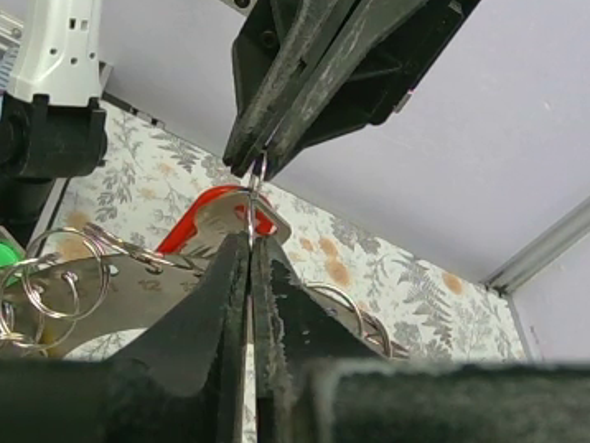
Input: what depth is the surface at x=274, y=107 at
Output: 6.5 inches
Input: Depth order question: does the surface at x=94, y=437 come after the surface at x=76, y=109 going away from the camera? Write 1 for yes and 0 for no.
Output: 0
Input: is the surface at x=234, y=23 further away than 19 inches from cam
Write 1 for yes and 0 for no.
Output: 1
